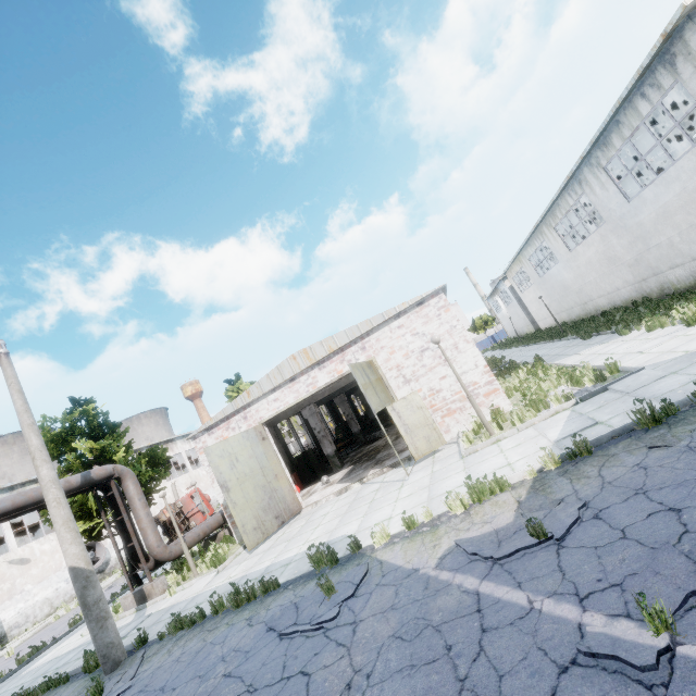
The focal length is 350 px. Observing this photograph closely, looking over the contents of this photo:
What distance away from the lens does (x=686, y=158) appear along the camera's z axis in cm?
1251

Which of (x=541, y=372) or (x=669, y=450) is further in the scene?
(x=541, y=372)

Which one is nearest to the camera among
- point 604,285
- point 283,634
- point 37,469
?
point 283,634

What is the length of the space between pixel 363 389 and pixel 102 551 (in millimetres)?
31954

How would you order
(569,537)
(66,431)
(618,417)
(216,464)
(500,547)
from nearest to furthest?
(569,537)
(500,547)
(618,417)
(216,464)
(66,431)

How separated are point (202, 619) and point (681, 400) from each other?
10.9 metres

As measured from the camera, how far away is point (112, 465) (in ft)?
45.5

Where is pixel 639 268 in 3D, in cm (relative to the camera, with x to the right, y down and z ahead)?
(1526, -418, 1819)

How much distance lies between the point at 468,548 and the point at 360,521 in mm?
4604

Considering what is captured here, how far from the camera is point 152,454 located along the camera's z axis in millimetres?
16656

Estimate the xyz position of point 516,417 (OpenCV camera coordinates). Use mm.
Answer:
(4832, 1986, 10008)

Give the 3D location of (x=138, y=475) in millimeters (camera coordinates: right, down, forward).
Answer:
(-9681, 5909, 16094)

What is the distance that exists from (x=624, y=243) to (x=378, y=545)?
20.2m

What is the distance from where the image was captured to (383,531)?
25.2ft

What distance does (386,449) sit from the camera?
17422mm

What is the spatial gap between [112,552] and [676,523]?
3915cm

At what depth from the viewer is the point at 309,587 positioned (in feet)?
22.6

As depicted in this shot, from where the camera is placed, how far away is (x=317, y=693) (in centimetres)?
404

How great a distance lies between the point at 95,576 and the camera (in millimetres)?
8703

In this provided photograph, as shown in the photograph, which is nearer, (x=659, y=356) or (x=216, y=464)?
(x=659, y=356)

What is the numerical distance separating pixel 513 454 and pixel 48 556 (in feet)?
114

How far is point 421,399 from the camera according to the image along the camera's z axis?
1202cm

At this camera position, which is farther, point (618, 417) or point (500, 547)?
point (618, 417)
